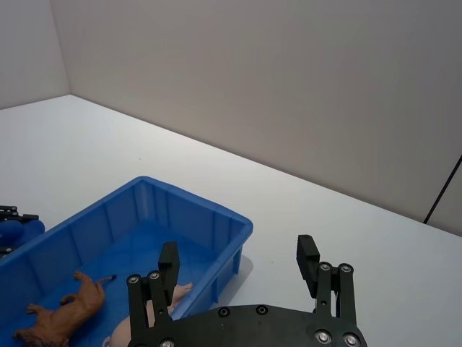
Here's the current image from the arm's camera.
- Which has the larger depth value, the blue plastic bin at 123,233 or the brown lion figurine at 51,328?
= blue plastic bin
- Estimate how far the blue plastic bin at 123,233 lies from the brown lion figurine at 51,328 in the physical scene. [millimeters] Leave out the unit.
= 146
